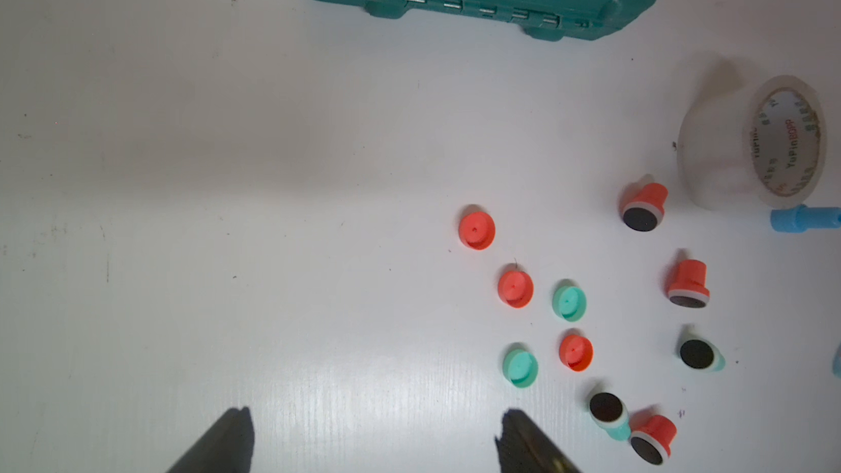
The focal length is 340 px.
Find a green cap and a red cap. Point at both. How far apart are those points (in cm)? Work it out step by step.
Green cap: at (569, 297), depth ≈ 27.5 cm
Red cap: at (477, 227), depth ≈ 25.3 cm
Offset in the image plane ≈ 9.6 cm
Depth offset = 27.5 - 25.3 = 2.2 cm
Distance = sqrt(offset in the image plane^2 + depth offset^2) = sqrt(9.6^2 + 2.2^2) = 9.8 cm
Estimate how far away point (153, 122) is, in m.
0.203
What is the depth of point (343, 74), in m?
0.229
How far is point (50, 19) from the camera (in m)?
0.190
